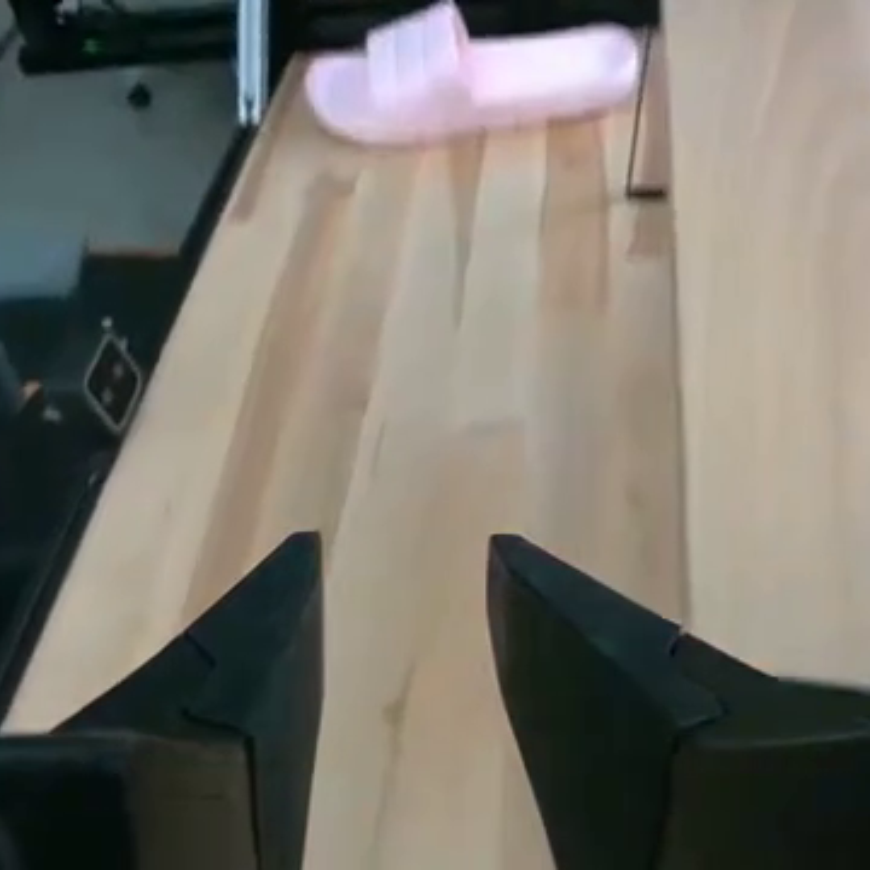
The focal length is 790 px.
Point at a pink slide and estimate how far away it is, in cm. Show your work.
Position in the image: (431, 85)
Opposite edges: (308, 92), (633, 38)
Size in pixels = √((633 − 308)² + (92 − 38)²) = 329 px
Real size ≈ 25.0 cm
Distance from the camera = focal length × real size ÷ size in pixels = 790 × 25.0 ÷ 329 = 60.0 cm
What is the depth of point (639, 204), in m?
0.515
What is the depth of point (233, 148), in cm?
63.9
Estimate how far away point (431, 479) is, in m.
0.412
